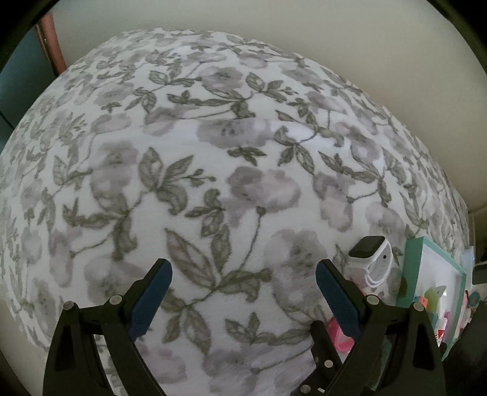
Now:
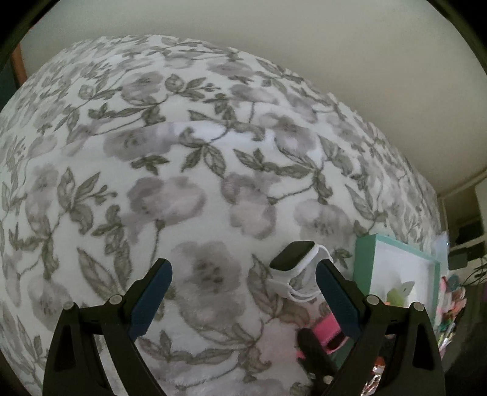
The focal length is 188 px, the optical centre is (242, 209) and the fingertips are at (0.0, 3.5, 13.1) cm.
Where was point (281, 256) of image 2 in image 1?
[357, 247]
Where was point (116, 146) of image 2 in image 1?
[211, 133]
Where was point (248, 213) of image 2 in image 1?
[333, 209]
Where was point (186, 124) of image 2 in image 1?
[280, 123]
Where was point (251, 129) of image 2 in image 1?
[333, 136]
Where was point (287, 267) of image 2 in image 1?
[365, 255]
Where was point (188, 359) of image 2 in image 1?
[271, 340]
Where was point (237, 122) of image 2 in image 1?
[322, 128]
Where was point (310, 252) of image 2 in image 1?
[382, 244]
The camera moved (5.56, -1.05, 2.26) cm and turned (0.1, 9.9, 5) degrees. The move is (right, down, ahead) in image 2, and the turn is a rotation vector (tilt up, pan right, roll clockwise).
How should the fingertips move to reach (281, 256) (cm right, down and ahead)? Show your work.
Same point in image 1: (357, 247)
Lens distortion: too large to triangulate
Estimated depth ≈ 15.3 cm
Right of the camera ≈ 3.3 cm
Down from the camera ≈ 4.0 cm
Offset = (right, down, depth) − fingertips = (3.3, 4.0, 15.3) − (0.0, 3.5, 13.1) = (3.3, 0.5, 2.2) cm
Between the fingers? no
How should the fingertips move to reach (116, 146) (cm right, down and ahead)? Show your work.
Same point in image 1: (211, 133)
Lens distortion: too large to triangulate
Estimated depth ≈ 14.4 cm
Right of the camera ≈ -12.3 cm
Down from the camera ≈ -6.1 cm
Offset = (right, down, depth) − fingertips = (-12.3, -6.1, 14.4) − (0.0, 3.5, 13.1) = (-12.3, -9.6, 1.3) cm
Between the fingers? no
